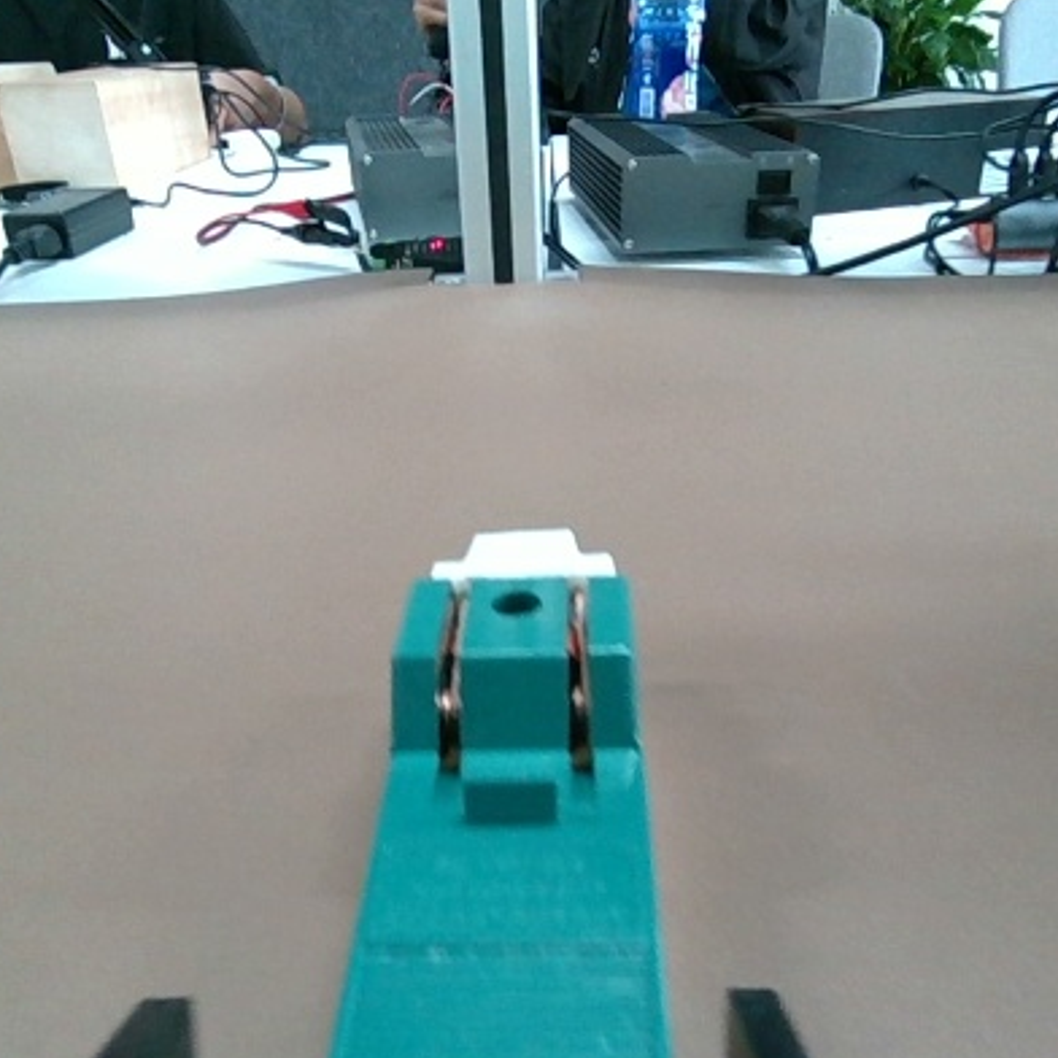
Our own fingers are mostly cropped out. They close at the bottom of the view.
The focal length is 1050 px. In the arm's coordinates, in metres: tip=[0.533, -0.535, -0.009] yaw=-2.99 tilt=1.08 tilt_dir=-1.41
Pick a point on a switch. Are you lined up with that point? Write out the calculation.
Switch: at (508, 867)
Spot straight below the gripper: (463, 1027)
Error right in the picture ≈ 0.009 m
Error up in the picture ≈ 0.003 m
Picture right, in the arm's axes = (cos(yaw), sin(yaw)) = (cos(-2.99), sin(-2.99)) = (-0.989, -0.151)
Picture up, in the arm's axes = (-sin(yaw), cos(yaw)) = (0.151, -0.989)
Move = error right × picture right + error up × picture up = 0.009 × (-0.989, -0.151) + 0.003 × (0.151, -0.989) = (-0.008, -0.004) m
New position = tip + move = (0.533, -0.535) + (-0.008, -0.004) = (0.525, -0.539) m
Distance to move = √((-0.008)² + (-0.004)²) = 0.009 m
Lined up (within 0.02 m)? 0.009 < 0.02, so yes
